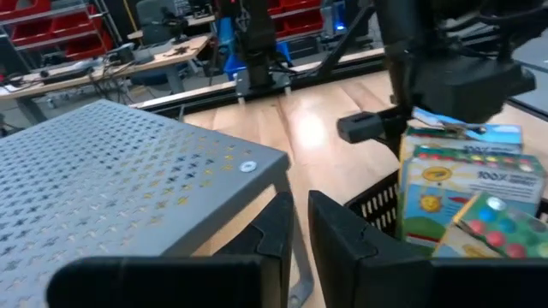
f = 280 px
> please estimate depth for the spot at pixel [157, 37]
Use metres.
Approx. 2.313 metres
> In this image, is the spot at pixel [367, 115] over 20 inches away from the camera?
No
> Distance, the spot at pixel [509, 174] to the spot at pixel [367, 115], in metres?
Approx. 0.134 metres
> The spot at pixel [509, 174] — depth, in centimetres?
Approx. 16.4 centimetres
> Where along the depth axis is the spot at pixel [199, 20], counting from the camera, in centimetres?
Approx. 311.0 centimetres
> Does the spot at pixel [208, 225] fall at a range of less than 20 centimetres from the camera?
Yes
